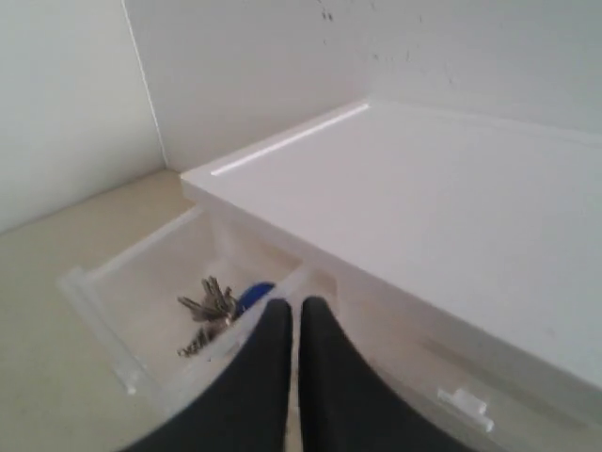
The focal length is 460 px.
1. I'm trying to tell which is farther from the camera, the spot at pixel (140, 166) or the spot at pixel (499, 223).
the spot at pixel (140, 166)
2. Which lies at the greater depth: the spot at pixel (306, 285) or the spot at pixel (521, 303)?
the spot at pixel (306, 285)
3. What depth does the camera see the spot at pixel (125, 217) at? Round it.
34 inches
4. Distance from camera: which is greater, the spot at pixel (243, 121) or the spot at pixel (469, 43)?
the spot at pixel (243, 121)
